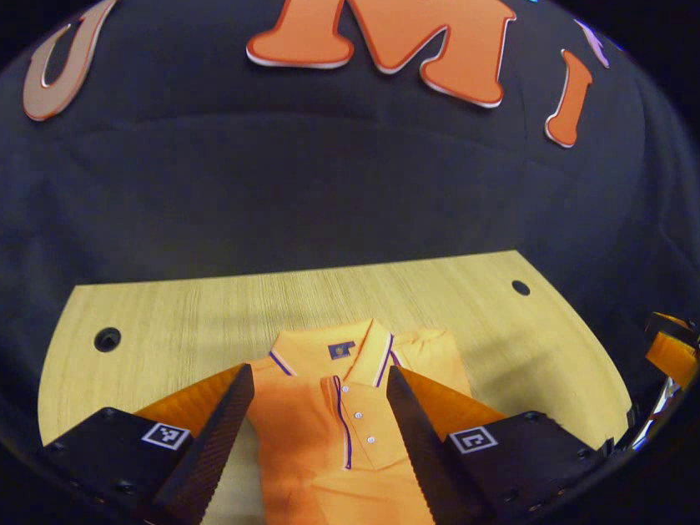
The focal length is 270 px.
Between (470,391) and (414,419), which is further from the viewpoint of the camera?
(470,391)

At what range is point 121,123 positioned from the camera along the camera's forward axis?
0.181m

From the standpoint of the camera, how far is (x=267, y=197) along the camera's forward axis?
1.113 feet

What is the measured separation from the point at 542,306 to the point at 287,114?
2.154 feet

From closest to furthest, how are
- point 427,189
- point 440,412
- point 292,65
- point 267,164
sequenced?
point 440,412 → point 292,65 → point 267,164 → point 427,189

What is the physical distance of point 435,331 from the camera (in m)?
0.398

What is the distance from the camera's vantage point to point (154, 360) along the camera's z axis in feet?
0.928

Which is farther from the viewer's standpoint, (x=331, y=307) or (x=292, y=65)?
(x=331, y=307)

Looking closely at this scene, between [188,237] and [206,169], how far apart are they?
0.425ft

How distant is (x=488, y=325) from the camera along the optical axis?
43.6 centimetres

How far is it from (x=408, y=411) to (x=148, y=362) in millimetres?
366

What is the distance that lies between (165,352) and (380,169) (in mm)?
433

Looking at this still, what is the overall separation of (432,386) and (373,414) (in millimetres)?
212

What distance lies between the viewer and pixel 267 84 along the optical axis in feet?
0.723

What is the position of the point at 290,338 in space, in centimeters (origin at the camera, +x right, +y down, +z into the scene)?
(-8.2, 12.2, 35.6)

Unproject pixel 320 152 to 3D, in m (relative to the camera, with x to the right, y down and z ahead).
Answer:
(-0.034, -0.158, 0.310)

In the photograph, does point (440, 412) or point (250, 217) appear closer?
point (440, 412)

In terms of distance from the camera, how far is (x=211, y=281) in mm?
430

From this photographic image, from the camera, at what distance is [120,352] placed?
0.269m

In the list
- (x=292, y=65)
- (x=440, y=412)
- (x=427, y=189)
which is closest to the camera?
(x=440, y=412)

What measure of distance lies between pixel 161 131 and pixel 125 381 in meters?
0.381

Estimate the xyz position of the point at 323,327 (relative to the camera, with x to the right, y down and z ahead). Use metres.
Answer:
(-0.038, 0.110, 0.384)

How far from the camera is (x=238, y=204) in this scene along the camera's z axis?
13.09 inches
